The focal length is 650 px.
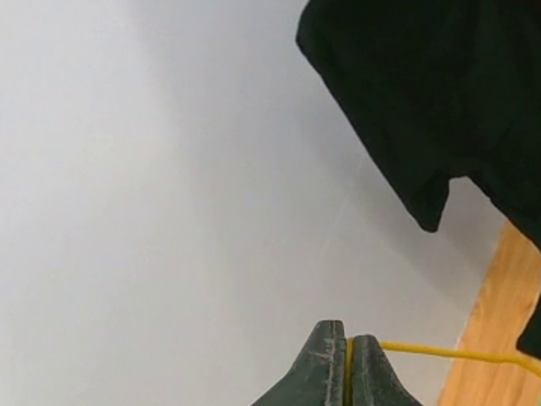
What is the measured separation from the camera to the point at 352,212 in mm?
738

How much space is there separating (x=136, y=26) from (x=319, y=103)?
0.668 ft

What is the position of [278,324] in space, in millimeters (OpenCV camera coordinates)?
(10, 131, 696)

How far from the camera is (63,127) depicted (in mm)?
611

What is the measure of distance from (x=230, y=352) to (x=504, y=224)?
409 millimetres

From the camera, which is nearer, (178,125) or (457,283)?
(178,125)

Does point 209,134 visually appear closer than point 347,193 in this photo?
Yes

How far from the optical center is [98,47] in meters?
0.625

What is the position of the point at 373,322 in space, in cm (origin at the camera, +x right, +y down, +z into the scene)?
(12.1, 14.0, 74.7)

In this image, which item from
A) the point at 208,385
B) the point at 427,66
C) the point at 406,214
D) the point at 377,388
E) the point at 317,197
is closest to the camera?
the point at 377,388

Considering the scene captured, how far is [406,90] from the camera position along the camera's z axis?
585 mm

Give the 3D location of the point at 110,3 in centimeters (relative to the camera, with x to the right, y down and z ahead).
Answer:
(-14.3, -18.0, 63.1)

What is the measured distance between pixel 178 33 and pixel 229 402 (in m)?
0.370

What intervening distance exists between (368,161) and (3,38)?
0.382 meters

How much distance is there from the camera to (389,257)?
75.9 centimetres

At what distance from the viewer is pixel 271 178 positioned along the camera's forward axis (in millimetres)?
697

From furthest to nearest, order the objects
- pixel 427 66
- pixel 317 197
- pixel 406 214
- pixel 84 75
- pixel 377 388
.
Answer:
pixel 406 214
pixel 317 197
pixel 84 75
pixel 427 66
pixel 377 388

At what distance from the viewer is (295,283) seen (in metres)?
0.706

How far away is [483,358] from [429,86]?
0.349 m

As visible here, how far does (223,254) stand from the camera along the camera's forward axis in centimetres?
67.2

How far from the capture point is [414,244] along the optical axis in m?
0.776

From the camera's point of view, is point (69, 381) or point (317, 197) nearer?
point (69, 381)

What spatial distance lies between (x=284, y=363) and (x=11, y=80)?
0.377m
